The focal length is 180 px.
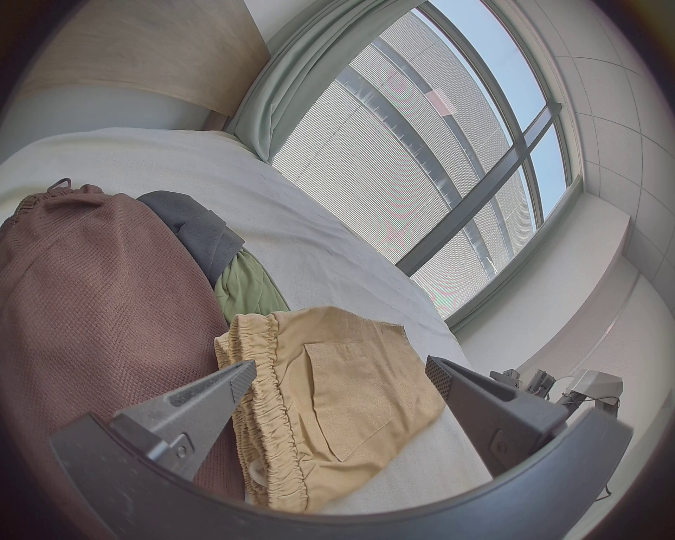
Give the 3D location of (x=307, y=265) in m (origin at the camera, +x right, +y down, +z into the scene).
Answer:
(-0.064, -0.011, 0.395)

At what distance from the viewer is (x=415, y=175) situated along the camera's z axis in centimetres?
111.9

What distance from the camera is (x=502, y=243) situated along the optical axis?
1.400m

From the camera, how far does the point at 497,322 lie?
1499 mm

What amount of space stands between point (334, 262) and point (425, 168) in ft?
3.599

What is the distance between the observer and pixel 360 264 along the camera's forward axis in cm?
70.7

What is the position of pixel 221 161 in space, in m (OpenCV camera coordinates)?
(-0.346, -0.327, 0.440)

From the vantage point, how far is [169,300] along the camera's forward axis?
0.113 m

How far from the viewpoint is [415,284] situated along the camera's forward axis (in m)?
1.438

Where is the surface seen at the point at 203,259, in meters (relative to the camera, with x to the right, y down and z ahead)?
(-0.134, -0.010, 0.157)

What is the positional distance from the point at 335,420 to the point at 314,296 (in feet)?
0.697

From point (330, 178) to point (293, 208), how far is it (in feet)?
2.006

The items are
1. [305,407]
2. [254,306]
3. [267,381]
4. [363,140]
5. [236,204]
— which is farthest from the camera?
[363,140]

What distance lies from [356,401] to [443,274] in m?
1.650

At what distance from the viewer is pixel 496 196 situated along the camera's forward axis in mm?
1164

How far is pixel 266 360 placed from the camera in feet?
0.397

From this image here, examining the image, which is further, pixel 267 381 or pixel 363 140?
pixel 363 140

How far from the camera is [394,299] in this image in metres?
0.697

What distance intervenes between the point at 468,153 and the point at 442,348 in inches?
54.74

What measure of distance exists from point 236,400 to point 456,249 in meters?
1.738

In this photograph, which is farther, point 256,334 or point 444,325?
point 444,325

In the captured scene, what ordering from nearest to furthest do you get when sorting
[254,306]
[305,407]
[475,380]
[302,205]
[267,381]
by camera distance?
[475,380] → [267,381] → [305,407] → [254,306] → [302,205]

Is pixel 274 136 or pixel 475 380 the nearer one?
pixel 475 380
